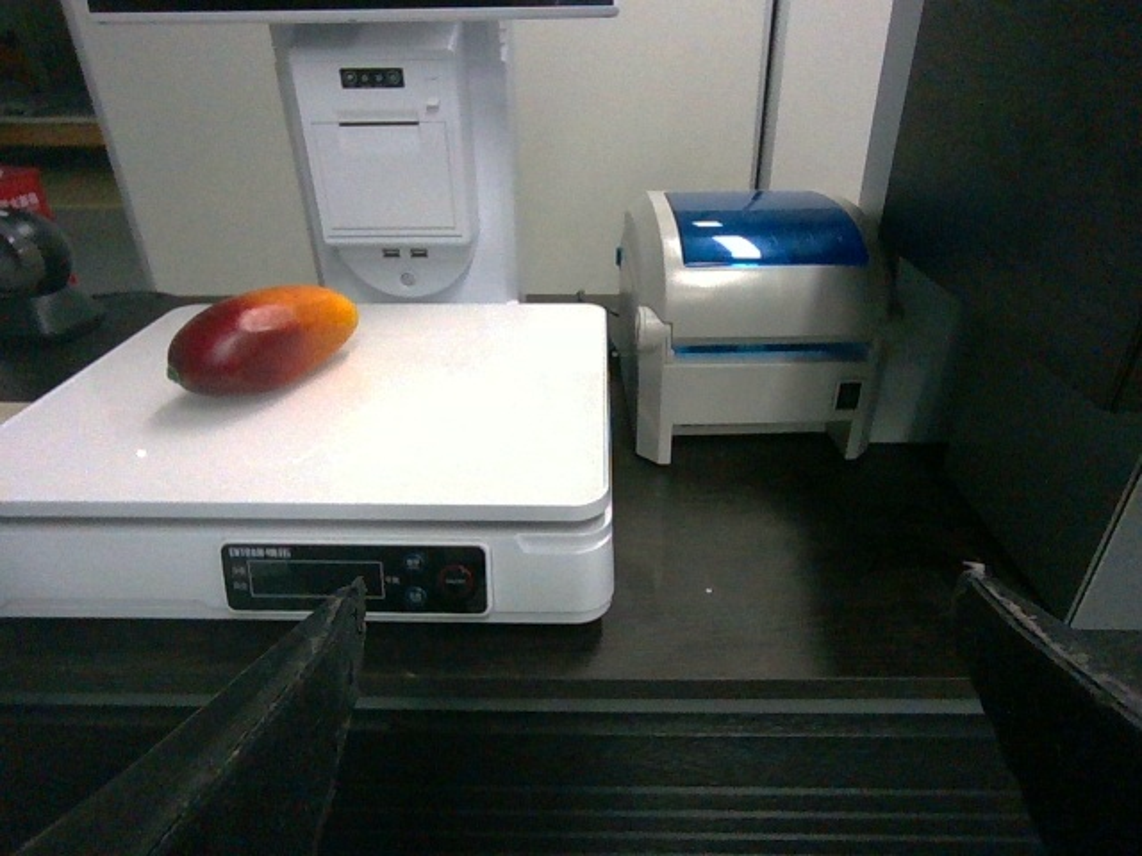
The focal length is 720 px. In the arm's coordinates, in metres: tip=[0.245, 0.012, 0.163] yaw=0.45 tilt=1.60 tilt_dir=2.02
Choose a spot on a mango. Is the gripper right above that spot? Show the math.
Mango: pixel (261, 337)
Where the gripper would land: below the picture
Gap right in the picture ≈ -0.198 m
Gap up in the picture ≈ 0.310 m
Picture right, in the arm's axes = (cos(yaw), sin(yaw)) = (cos(0.45), sin(0.45)) = (0.900, 0.435)
Picture up, in the arm's axes = (-sin(yaw), cos(yaw)) = (-0.435, 0.900)
Move = gap right × picture right + gap up × picture up = -0.198 × (0.900, 0.435) + 0.310 × (-0.435, 0.900) = (-0.313, 0.193) m
New position = tip + move = (0.245, 0.012) + (-0.313, 0.193) = (-0.068, 0.205) m
Distance to move = √((-0.313)² + 0.193²) = 0.368 m
Lined up (within 0.02 m)? 0.368 ≥ 0.02, so no
